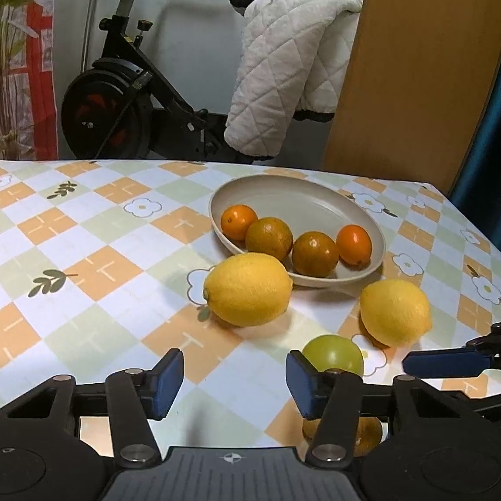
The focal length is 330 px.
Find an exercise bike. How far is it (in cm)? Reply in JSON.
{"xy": [110, 117], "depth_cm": 107.5}
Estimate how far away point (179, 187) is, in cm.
41.0
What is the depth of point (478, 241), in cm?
44.0
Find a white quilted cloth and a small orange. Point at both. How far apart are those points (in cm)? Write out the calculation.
White quilted cloth: at (297, 35), depth ≈ 60.4 cm
Small orange: at (236, 217), depth ≈ 30.7 cm
Offset across the image ≈ 54.6 cm
Depth offset = 60.4 - 30.7 = 29.7 cm
Total distance = √(offset across the image² + depth offset²) = √(54.6² + 29.7²) = 62.2 cm
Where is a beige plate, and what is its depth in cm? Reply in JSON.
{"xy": [307, 206], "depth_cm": 40.0}
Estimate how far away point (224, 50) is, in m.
1.070
